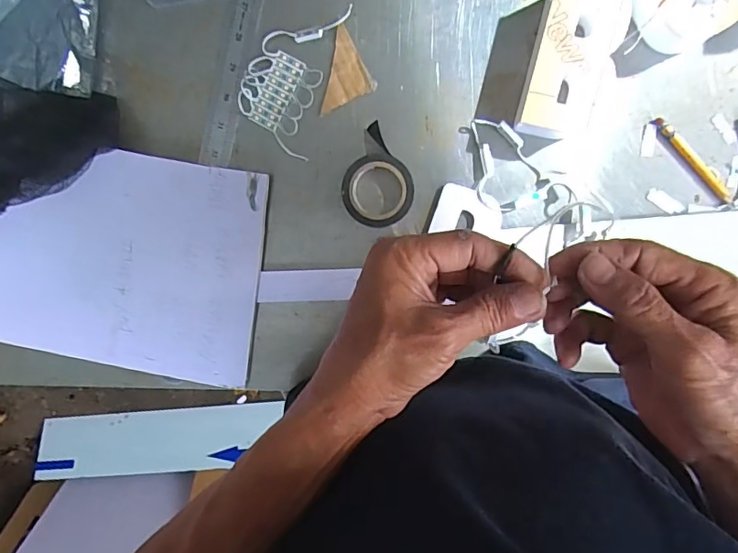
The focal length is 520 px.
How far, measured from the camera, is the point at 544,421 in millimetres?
287

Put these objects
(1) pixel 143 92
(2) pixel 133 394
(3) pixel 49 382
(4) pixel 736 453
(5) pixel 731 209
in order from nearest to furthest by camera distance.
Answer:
(4) pixel 736 453 → (5) pixel 731 209 → (1) pixel 143 92 → (3) pixel 49 382 → (2) pixel 133 394

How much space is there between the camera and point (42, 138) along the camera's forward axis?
0.432 meters

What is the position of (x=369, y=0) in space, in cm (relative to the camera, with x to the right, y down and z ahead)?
(0.0, -23.1, 43.0)

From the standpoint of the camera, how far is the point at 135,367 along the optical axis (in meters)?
0.484

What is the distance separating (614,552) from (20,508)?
1534 mm

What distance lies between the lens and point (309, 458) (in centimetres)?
26.8

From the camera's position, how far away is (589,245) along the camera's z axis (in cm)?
27.3

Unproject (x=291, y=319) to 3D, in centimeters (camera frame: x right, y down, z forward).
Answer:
(-7.1, 4.0, 47.3)

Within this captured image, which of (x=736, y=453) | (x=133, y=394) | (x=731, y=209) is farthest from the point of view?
(x=133, y=394)

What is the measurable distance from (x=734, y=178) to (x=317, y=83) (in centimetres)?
35.0

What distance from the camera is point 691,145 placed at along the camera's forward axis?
417mm

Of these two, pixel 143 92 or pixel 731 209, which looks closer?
pixel 731 209

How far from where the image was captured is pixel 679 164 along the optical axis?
418mm

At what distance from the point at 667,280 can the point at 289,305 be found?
0.307 meters

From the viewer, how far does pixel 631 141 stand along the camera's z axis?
42.0 centimetres

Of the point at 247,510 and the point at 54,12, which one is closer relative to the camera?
the point at 247,510

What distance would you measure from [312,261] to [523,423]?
0.242m

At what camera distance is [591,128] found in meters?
0.421

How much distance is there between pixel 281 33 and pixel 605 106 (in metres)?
0.276

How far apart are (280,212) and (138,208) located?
5.02 inches

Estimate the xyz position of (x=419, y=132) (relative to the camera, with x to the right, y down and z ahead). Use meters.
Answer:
(0.043, -0.123, 0.438)

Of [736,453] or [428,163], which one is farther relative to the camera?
[428,163]
